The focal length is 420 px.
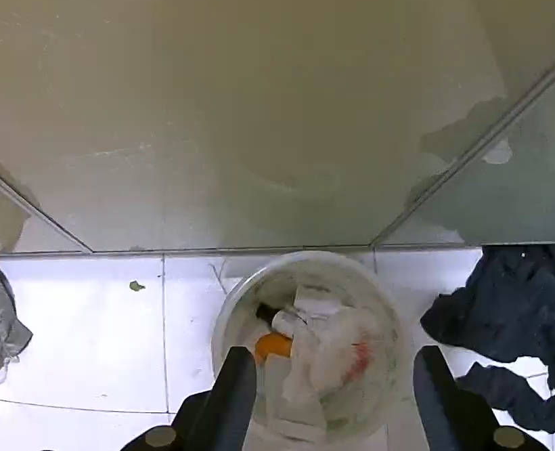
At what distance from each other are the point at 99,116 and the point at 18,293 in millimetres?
391

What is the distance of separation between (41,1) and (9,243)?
40.1 centimetres

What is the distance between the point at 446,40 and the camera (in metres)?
0.17

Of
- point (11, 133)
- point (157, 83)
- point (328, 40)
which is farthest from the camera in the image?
point (11, 133)

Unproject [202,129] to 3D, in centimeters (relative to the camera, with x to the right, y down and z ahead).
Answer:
(-4.6, -5.8, 24.4)

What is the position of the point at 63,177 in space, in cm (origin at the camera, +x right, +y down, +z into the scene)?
(-16.6, -3.8, 28.9)

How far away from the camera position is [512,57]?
0.557ft

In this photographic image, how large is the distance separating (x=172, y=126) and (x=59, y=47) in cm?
9.2

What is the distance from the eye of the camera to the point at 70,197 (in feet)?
1.07

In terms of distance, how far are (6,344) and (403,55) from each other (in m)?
0.56

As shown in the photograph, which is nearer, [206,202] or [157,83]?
[157,83]

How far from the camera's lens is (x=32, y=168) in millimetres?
269

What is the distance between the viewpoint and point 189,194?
1.120 ft

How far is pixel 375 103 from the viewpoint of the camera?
0.22 m

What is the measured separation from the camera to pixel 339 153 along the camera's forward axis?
282mm

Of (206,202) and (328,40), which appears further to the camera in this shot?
(206,202)

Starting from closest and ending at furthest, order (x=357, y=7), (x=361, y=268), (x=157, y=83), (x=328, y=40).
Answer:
(x=357, y=7) < (x=328, y=40) < (x=157, y=83) < (x=361, y=268)

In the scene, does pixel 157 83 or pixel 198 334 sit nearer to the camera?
pixel 157 83

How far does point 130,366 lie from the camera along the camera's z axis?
0.47m

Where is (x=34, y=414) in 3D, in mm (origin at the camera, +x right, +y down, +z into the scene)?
(-328, 234, 434)

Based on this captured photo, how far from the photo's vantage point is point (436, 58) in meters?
0.18

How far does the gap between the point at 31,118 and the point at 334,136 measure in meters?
0.19

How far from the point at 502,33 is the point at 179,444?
19.7cm
